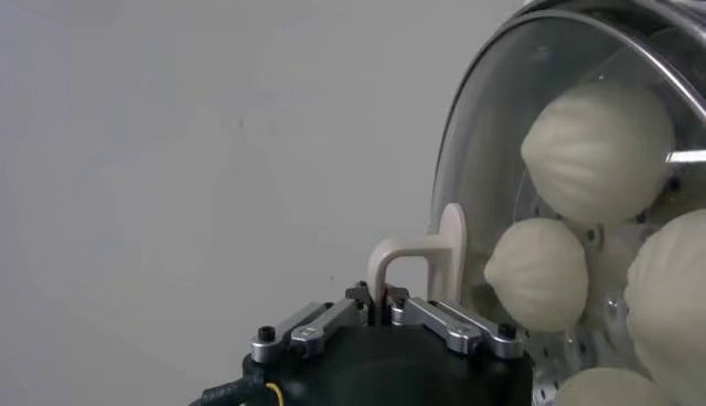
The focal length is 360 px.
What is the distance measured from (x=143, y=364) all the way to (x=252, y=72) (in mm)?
452

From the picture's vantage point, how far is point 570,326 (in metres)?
0.230

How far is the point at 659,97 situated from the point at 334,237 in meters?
0.416

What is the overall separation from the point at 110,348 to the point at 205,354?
13.5cm

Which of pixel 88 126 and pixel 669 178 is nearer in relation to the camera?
pixel 669 178

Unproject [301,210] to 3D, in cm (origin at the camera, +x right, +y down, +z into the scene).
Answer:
(-7.9, 0.5, 52.6)

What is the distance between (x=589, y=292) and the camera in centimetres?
22.0

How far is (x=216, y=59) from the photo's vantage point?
50.0 cm

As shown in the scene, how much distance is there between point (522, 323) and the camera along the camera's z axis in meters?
0.247

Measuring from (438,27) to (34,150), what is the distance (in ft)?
1.933

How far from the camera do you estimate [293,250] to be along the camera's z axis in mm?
531

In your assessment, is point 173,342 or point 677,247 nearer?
point 677,247

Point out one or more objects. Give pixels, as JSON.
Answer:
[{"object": "glass dome", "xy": [496, 100]}]

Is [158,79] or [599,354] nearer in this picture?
[599,354]

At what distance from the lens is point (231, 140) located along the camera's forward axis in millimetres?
509

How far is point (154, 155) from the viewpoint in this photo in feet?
1.651

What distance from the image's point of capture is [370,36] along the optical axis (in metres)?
0.513

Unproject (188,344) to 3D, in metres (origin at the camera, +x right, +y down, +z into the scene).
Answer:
(-0.248, 0.203, 0.530)
